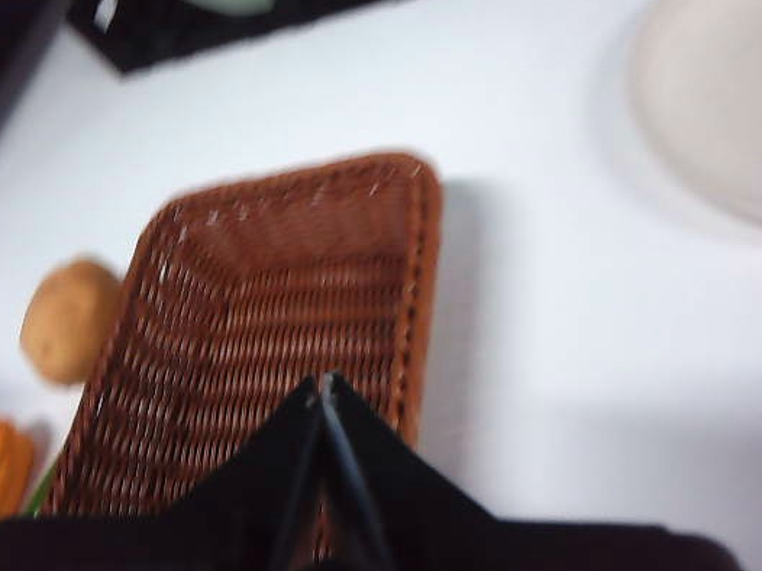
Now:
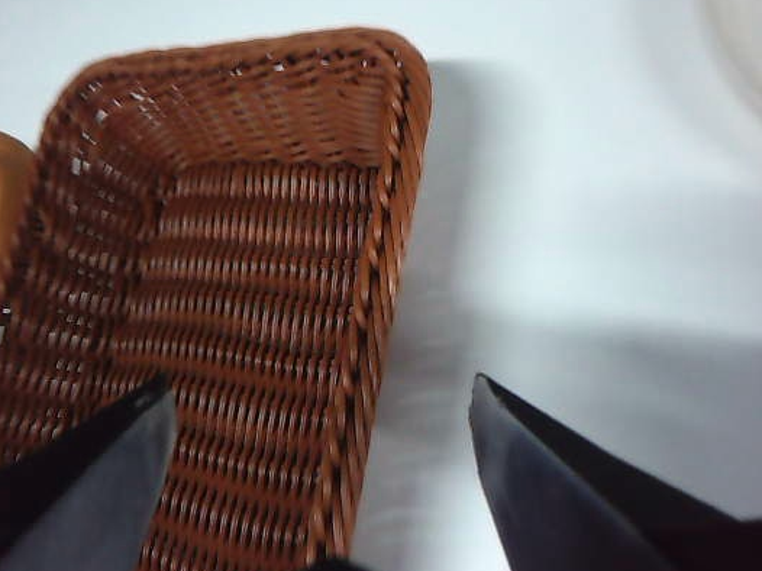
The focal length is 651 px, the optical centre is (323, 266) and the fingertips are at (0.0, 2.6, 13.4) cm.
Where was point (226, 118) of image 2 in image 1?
[282, 228]
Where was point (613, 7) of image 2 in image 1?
[571, 128]
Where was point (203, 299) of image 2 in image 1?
[267, 372]
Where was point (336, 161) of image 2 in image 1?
[372, 252]
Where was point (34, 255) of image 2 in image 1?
[130, 341]
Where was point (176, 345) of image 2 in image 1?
[245, 411]
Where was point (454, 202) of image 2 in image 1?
[467, 280]
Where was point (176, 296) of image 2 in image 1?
[243, 373]
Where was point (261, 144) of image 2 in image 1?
[309, 245]
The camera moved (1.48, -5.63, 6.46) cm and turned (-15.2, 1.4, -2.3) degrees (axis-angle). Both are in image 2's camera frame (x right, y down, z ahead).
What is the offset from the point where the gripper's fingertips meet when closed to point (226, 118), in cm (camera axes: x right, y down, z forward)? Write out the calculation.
In image 1: (282, 228)
Lens distortion: small
With the camera's turn undone = (282, 228) rotated by (15.2, -1.4, 2.3) degrees = (269, 45)
Shift in y = 45 − 118 = -73 px
Pixels from centre = 45 − 266 = -221 px
Depth = (focal length × move down − pixels from centre × move ahead) / shift = (651 × (-5.63) − (-221) × 6.46) / (-73) = (-3665.13 − (-1427.66)) / (-73) = -2237.47 / (-73) = 30.7 cm
Right of the camera = (x − centre x) × depth / focal length = (226 − 323) × 30.7 / 651 = -4.6 cm
Down from the camera = (y − centre y) × depth / focal length = (118 − 266) × 30.7 / 651 = -7.0 cm
From the fingertips = (right, down, depth) − fingertips = (-4.6, -7.0, 30.7) − (0.0, 2.6, 13.4) = (-4.6, -9.6, 17.3) cm
Would the fingertips close on that exact spot? no
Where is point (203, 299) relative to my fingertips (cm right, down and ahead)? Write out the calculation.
In image 1: (267, 372)
Lens distortion: small
With the camera's turn undone = (267, 372) rotated by (15.2, -1.4, 2.3) degrees = (251, 196)
Shift in y = 196 − 299 = -103 px
Pixels from centre = 196 − 266 = -70 px
Depth = (focal length × move down − pixels from centre × move ahead) / shift = (651 × (-5.63) − (-70) × 6.46) / (-103) = (-3665.13 − (-452.2)) / (-103) = -3212.93 / (-103) = 31.2 cm
Right of the camera = (x − centre x) × depth / focal length = (203 − 323) × 31.2 / 651 = -5.8 cm
Down from the camera = (y − centre y) × depth / focal length = (299 − 266) × 31.2 / 651 = 1.6 cm
From the fingertips = (right, down, depth) − fingertips = (-5.8, 1.6, 31.2) − (0.0, 2.6, 13.4) = (-5.8, -1.0, 17.8) cm
Would the fingertips close on that exact spot? no
